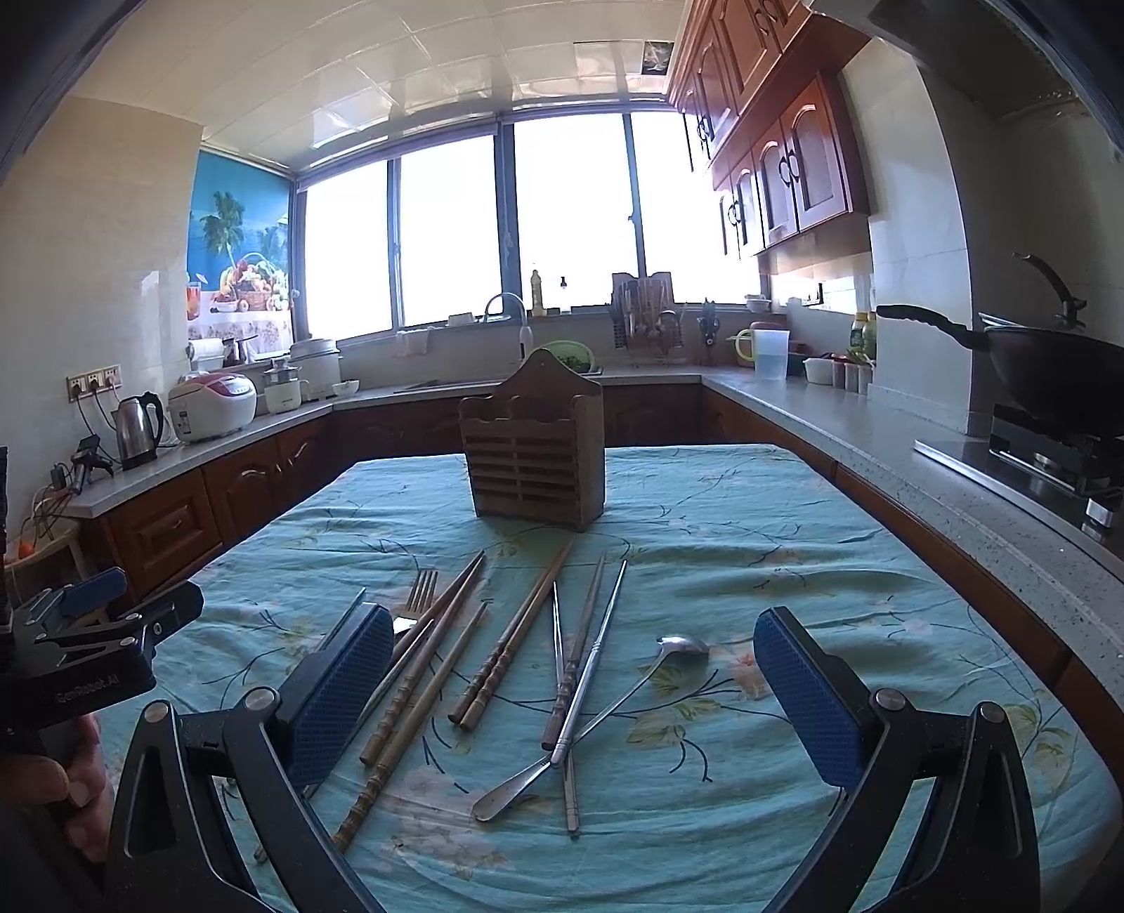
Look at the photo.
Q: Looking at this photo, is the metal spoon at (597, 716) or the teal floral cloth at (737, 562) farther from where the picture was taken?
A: teal floral cloth
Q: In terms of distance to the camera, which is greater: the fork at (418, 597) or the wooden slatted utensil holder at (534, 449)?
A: wooden slatted utensil holder
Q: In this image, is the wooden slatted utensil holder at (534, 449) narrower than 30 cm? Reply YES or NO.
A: YES.
